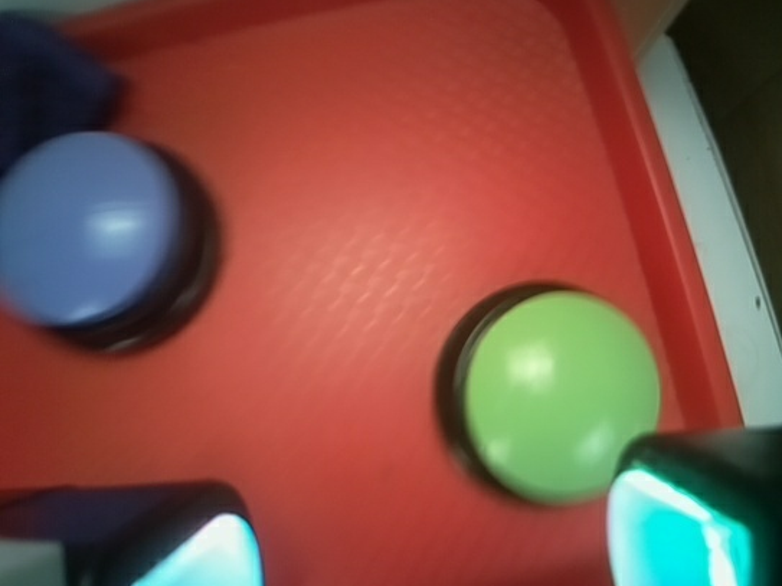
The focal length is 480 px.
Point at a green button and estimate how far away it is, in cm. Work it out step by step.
Pixel: (562, 388)
Endpoints: (494, 476), (621, 312)
Size in pixels = sqrt((621 - 494)^2 + (476 - 312)^2) = 207 px
Actual size ≈ 7.7 cm
Depth = focal length * actual size / size in pixels = 480 * 7.7 / 207 = 17.9 cm
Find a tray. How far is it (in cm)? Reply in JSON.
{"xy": [408, 151], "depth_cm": 21.6}
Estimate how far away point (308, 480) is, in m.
0.19
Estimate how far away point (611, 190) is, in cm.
22.0
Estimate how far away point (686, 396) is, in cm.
20.7
